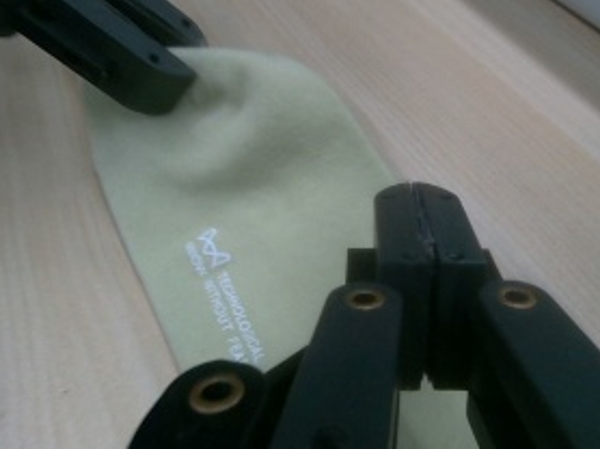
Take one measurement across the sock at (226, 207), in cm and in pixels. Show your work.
Actual span ≈ 8.5 cm
Edges: (127, 252), (368, 144)
Span in the image = √((368 - 127)² + (252 - 144)²) = 264 px
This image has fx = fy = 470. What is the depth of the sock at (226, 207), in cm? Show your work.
Distance from the camera = focal length · actual span / span in the image = 470 · 8.5 / 264 = 15.1 cm
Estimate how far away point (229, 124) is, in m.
0.154
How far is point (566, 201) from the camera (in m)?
0.149
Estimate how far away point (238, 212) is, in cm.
15.2
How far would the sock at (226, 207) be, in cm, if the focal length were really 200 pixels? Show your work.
Distance from the camera = focal length · actual span / span in the image = 200 · 8.5 / 264 = 6.4 cm
